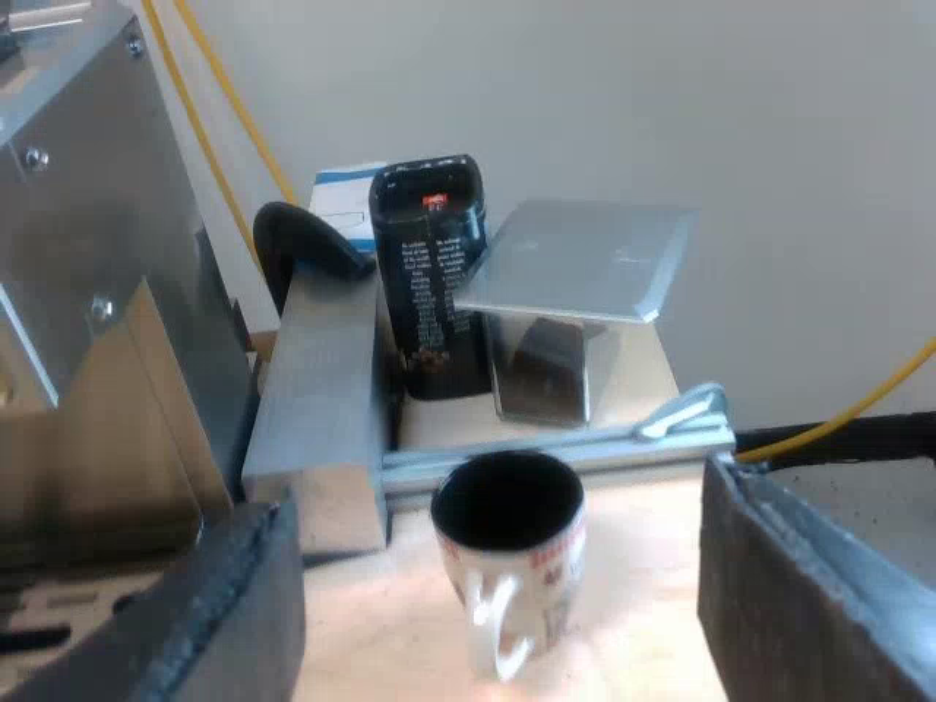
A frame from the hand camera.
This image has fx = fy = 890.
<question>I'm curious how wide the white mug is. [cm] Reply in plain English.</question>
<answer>Just about 7.4 cm.</answer>
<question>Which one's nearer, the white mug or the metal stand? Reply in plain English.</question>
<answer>Should be the white mug.</answer>
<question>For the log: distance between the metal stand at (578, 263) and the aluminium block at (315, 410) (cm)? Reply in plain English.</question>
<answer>Close to 20.4 cm.</answer>
